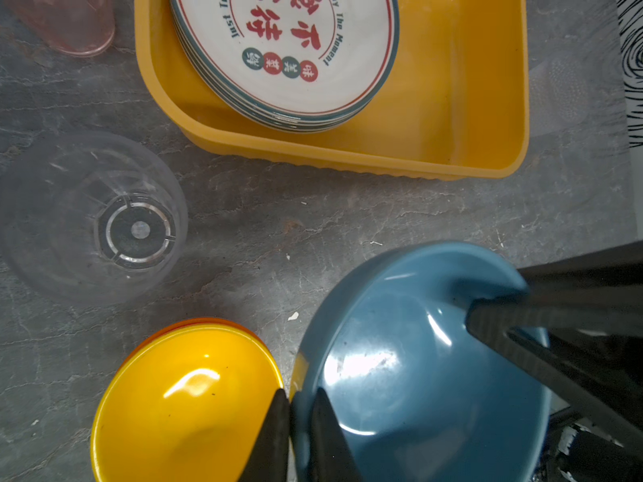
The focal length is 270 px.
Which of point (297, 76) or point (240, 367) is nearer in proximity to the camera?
point (240, 367)

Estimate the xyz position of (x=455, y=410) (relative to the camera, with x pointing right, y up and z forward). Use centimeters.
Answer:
(6.7, -8.0, 14.0)

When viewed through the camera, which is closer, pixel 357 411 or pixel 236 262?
pixel 357 411

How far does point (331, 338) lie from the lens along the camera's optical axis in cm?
8.2

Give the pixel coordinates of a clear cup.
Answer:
(93, 217)

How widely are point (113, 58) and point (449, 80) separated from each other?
1.165 ft

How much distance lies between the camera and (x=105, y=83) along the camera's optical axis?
0.675 feet

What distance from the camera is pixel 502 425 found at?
0.133 meters

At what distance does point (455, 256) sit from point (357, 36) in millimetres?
241

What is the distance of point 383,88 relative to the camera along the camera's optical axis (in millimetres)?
308

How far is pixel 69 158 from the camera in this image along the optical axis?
194mm

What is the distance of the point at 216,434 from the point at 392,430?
0.147 m

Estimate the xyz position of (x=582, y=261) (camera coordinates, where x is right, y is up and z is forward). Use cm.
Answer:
(10.8, -0.8, 12.2)

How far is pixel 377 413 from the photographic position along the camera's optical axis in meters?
0.135

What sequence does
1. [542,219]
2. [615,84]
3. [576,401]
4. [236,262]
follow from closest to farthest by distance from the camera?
[576,401]
[236,262]
[542,219]
[615,84]

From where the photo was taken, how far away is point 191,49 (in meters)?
0.196

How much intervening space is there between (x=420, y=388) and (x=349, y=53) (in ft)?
0.868

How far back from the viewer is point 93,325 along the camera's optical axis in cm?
19.5
